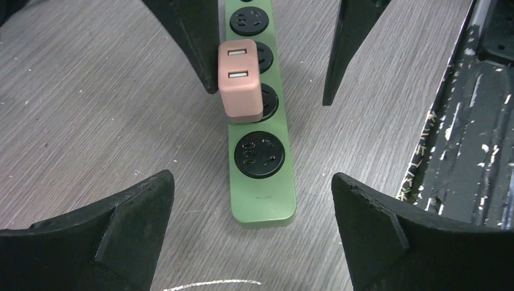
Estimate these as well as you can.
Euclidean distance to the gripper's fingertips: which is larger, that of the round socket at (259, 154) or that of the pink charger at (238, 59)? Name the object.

The pink charger.

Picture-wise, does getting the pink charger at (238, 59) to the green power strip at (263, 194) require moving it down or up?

Down.

